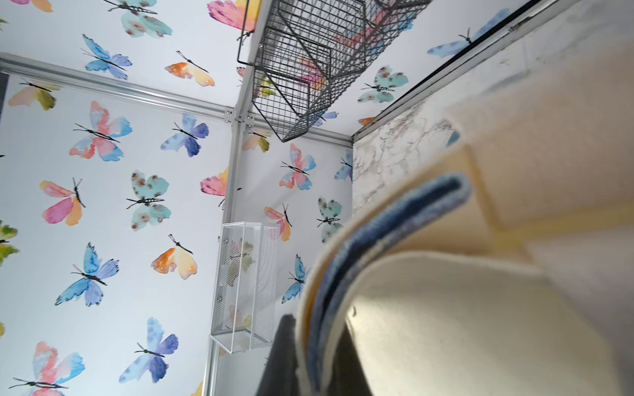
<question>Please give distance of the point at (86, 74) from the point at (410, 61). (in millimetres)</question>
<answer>781 millimetres</answer>
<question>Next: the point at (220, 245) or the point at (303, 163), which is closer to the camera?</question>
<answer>the point at (220, 245)</answer>
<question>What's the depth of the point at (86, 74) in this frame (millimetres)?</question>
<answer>592 millimetres</answer>
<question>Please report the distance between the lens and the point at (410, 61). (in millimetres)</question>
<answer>560 millimetres</answer>
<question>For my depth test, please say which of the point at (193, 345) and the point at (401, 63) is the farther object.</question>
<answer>the point at (193, 345)</answer>
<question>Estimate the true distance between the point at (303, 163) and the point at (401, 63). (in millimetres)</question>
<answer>412 millimetres</answer>
